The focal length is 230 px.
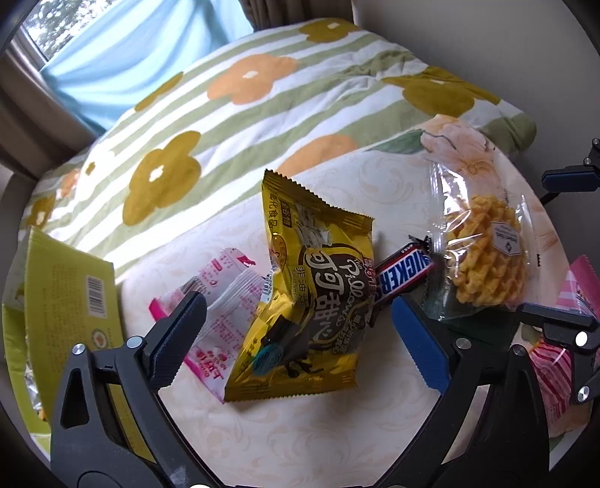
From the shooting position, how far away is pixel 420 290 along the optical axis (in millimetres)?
144

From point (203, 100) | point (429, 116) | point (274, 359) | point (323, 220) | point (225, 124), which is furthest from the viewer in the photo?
point (203, 100)

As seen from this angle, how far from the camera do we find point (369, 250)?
5.42 inches

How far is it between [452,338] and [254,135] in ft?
1.713

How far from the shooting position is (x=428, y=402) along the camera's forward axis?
111 millimetres

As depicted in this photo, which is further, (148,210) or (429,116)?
(148,210)

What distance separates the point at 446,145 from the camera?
17.8cm

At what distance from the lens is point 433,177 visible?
5.57 inches

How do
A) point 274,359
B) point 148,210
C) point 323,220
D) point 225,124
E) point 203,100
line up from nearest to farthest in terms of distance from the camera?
point 274,359 < point 323,220 < point 148,210 < point 225,124 < point 203,100

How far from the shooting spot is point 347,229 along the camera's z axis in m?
0.138

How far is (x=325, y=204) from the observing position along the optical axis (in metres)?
0.133

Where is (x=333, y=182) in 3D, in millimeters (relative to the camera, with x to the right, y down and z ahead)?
(29, -40, 191)

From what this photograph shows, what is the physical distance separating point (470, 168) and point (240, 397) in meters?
0.246

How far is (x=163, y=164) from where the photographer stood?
1.690 feet

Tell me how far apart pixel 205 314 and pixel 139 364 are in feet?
0.171

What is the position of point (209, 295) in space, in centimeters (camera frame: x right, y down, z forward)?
(-5.7, 4.1, 13.4)

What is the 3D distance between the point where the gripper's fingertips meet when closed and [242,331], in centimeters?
4.6

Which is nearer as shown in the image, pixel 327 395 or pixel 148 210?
pixel 327 395

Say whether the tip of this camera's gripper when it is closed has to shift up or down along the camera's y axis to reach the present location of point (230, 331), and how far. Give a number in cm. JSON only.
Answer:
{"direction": "down", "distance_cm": 3.1}

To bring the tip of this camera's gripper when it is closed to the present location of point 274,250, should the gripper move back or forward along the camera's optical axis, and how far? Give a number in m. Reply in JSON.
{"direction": "back", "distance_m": 0.028}

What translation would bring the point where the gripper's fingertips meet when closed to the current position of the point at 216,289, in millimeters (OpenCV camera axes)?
(-52, 3, 3)

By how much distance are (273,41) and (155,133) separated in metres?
0.541

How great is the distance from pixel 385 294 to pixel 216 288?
0.106 m

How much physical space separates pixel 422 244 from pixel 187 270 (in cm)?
19.2

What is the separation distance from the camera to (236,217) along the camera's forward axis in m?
0.201

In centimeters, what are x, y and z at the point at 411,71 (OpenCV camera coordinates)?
(29.3, -41.5, 45.3)

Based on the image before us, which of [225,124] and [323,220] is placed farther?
[225,124]
